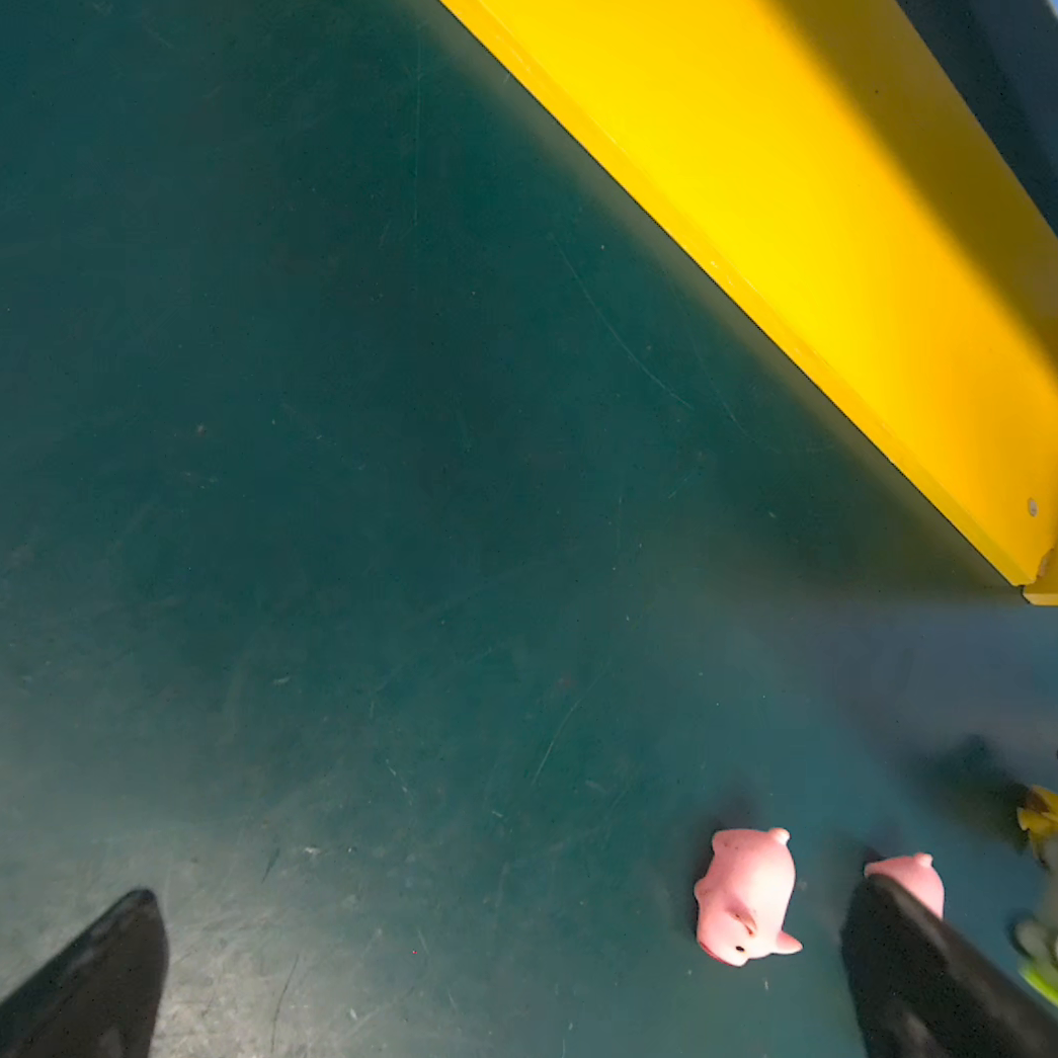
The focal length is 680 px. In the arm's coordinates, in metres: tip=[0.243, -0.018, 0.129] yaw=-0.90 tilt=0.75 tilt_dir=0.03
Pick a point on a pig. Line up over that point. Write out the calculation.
Pig: pixel (747, 885)
Where the gripper would land: (303, 742)
Gap right in the image ~ 0.153 m
Gap up in the image ~ -0.058 m
Image right, in the arm's axes = (cos(yaw), sin(yaw)) = (cos(-0.90), sin(-0.90)) = (0.622, -0.783)
Image up, in the arm's axes = (-sin(yaw), cos(yaw)) = (0.783, 0.622)
Move = gap right * image right + gap up * image up = 0.153 * (0.622, -0.783) + (-0.058) * (0.783, 0.622) = (0.050, -0.156) m
Goal = tip + move = (0.243, -0.018) + (0.050, -0.156) = (0.293, -0.174) m
Length of the move = sqrt(0.050**2 + (-0.156)**2) = 0.164 m
Lined up to begin with (within 0.02 m)? 0.164 >= 0.02, so no
